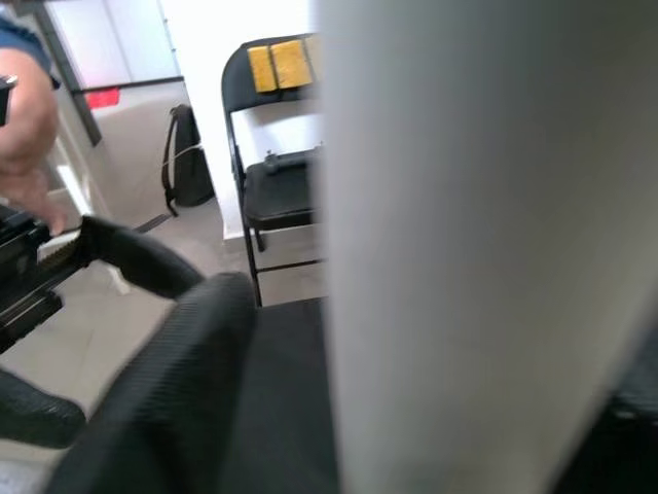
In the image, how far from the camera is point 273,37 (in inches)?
40.51

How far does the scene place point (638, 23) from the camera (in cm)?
4.1

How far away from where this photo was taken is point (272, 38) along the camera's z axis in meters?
0.989

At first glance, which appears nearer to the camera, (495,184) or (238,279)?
(495,184)

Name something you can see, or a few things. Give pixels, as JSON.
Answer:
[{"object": "black folding chair", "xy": [272, 179]}]

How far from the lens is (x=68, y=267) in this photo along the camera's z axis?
0.199 m

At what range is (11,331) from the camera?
0.188 meters

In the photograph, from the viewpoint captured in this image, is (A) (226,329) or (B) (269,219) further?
(B) (269,219)

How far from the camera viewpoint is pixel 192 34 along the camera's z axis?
104.3 cm

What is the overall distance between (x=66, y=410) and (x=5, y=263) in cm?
8.2

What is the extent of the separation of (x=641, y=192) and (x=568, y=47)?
1.9 cm

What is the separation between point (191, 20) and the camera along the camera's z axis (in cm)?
102.1

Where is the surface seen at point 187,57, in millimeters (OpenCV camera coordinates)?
(-371, -487, 1079)

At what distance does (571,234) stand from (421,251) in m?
0.018

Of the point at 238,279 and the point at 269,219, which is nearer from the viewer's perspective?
the point at 238,279

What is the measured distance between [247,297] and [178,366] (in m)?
0.027

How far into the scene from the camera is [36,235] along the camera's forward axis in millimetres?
188

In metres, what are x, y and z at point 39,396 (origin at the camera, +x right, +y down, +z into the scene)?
(-0.100, 0.052, 0.143)
